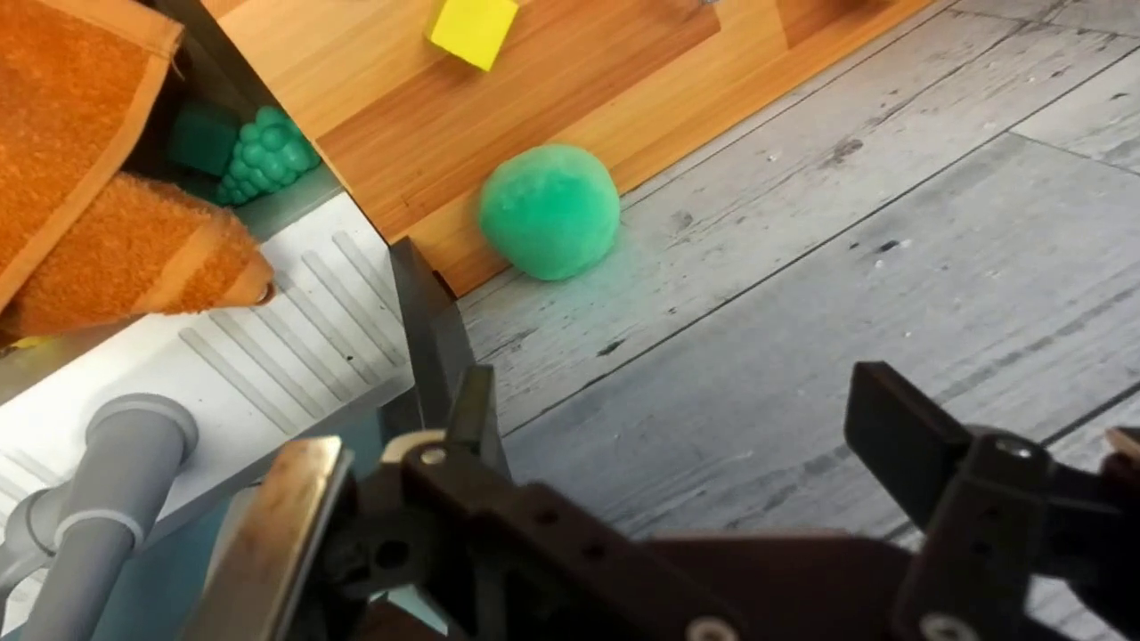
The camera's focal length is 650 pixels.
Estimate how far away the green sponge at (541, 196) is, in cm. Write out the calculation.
True size ≈ 6.6 cm
Edge pixels: (520, 155), (582, 271)
Apparent size = sqrt((582 - 520)^2 + (271 - 155)^2) = 132 px
Depth = focal length * true size / apparent size = 650 * 6.6 / 132 = 32.5 cm
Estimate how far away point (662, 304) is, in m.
0.288
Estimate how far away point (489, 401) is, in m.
0.136
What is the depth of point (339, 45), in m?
0.298
